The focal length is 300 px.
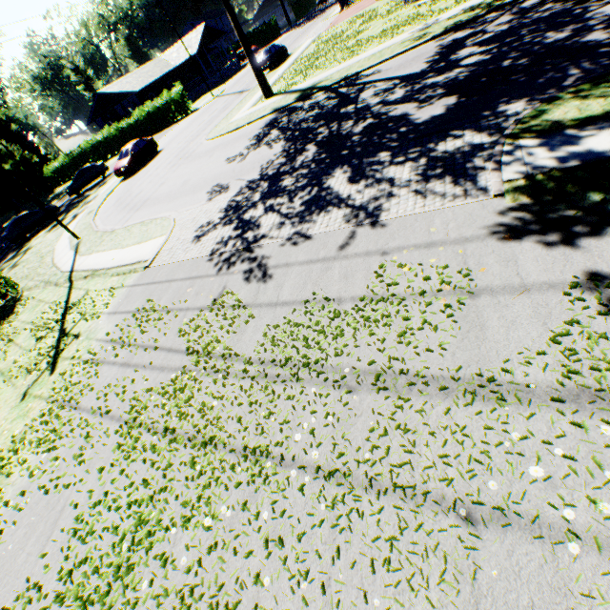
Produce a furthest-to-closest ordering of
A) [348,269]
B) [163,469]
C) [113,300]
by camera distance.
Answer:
[113,300] > [348,269] > [163,469]

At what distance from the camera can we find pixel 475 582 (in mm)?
2531

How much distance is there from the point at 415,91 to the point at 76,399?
43.0 ft

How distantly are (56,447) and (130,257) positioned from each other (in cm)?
728

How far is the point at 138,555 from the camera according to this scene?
12.9ft

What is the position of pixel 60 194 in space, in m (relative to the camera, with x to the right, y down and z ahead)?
(-33.52, -15.09, 41.81)

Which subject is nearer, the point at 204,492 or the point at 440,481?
the point at 440,481

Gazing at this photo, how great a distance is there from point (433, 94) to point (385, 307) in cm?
830

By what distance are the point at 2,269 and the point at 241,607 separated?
99.0ft

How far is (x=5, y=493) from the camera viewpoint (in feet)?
19.3

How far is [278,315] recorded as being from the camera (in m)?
5.80

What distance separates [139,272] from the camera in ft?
34.0

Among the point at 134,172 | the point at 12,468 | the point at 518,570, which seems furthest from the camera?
the point at 134,172

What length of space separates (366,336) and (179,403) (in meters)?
3.42

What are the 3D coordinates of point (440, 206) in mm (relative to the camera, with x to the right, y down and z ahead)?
(2581, -1875, 5797)

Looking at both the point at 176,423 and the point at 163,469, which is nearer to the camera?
the point at 163,469

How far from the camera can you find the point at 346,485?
341cm

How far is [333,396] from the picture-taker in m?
4.20

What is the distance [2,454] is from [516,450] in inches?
386

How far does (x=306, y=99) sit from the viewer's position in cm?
1606

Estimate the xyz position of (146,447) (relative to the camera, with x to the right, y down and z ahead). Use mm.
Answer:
(-2610, 2343, 5016)

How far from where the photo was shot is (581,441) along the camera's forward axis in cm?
281
